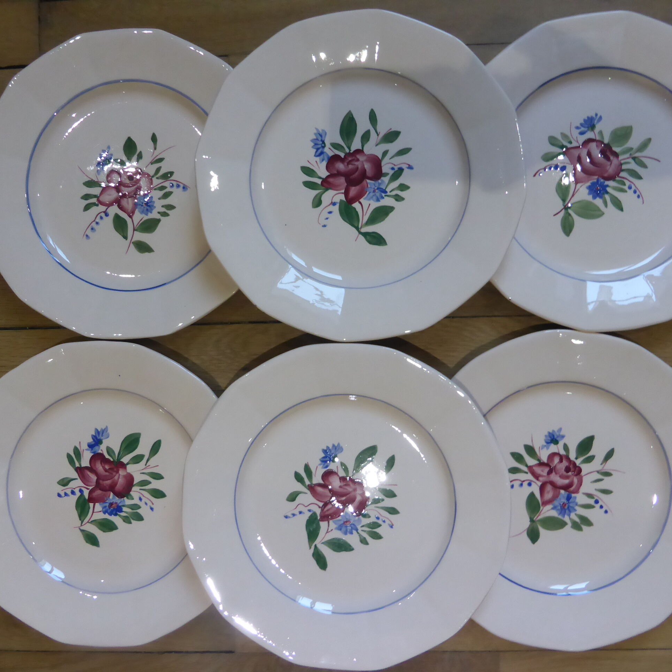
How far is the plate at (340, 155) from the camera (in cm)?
48.2
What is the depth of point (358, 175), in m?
0.47
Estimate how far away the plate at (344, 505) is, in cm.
48.3
